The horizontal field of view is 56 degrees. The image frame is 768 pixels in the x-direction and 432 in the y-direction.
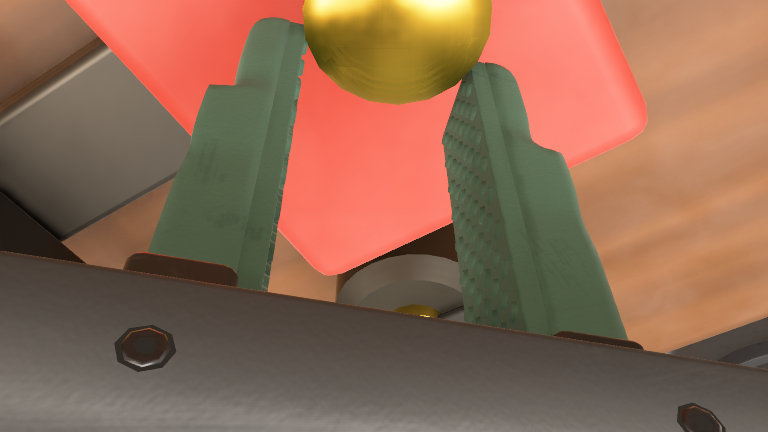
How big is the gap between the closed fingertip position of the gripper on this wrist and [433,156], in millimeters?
66

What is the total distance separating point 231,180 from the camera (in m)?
0.10

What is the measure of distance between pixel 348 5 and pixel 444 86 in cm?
2.6

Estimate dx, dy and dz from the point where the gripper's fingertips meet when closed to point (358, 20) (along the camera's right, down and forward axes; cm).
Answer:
(-0.4, -0.9, -1.7)

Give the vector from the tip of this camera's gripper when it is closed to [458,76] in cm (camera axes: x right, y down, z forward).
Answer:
(1.6, 0.0, -0.8)

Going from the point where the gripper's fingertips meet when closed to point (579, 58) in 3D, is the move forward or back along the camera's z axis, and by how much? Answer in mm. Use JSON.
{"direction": "forward", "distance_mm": 44}

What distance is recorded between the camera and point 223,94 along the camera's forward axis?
114 mm

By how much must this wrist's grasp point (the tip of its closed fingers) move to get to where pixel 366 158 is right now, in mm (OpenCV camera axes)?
(-4, 10, 64)

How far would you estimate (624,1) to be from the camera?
28.5 cm

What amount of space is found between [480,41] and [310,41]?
0.03 m

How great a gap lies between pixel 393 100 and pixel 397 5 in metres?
0.02

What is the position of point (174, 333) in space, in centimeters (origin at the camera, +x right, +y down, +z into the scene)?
(-1.8, 1.0, 6.1)

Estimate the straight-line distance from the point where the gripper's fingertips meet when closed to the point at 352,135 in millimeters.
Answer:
60

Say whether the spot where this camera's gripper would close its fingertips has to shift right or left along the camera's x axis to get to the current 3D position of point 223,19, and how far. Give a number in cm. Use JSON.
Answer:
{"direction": "left", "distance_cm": 4.0}

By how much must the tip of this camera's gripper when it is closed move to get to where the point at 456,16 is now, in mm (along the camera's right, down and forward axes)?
(15, -9, -18)

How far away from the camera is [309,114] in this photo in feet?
0.67

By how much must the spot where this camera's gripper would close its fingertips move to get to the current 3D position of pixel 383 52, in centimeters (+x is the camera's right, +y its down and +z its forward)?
(0.1, -0.4, -1.3)

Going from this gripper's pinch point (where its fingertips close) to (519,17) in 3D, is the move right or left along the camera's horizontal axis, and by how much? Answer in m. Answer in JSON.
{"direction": "right", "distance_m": 0.036}

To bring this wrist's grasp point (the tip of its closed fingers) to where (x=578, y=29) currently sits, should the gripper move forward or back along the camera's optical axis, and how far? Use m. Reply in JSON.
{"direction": "forward", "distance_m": 0.039}

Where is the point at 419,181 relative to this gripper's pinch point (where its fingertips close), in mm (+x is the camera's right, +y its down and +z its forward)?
(12, 17, 69)
